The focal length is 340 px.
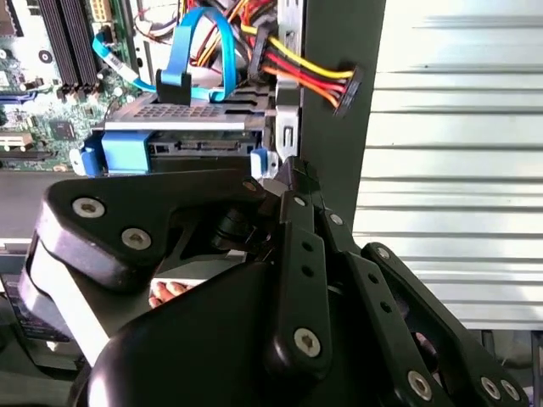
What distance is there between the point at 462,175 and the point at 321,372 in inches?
15.15

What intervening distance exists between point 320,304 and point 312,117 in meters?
0.123

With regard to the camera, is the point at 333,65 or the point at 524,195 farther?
the point at 524,195

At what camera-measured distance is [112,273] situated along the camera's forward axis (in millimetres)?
69

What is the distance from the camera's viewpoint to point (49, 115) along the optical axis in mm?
342

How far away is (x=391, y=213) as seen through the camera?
0.410 m

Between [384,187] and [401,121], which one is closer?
[401,121]

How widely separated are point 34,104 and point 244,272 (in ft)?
1.188

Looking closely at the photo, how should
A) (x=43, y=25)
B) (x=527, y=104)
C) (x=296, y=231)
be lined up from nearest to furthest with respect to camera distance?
1. (x=296, y=231)
2. (x=43, y=25)
3. (x=527, y=104)

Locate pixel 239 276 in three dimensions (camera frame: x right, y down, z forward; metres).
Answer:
(-0.008, 0.019, 0.083)

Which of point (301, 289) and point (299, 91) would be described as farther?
point (299, 91)

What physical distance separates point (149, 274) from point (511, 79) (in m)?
0.385

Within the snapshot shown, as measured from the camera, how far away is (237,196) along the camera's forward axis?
0.109 m

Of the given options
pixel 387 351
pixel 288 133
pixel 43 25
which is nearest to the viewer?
pixel 387 351

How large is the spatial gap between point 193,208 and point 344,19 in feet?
0.384

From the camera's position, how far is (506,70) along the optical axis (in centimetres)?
31.8

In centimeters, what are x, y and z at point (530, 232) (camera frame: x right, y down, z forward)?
(32.4, 3.8, 41.2)

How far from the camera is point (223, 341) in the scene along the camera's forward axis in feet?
0.215

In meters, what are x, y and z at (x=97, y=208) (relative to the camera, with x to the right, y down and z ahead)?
(-0.039, 0.001, 0.075)

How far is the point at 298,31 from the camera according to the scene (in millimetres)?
160

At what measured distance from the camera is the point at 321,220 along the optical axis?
126 millimetres

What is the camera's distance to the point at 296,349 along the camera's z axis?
0.203 feet
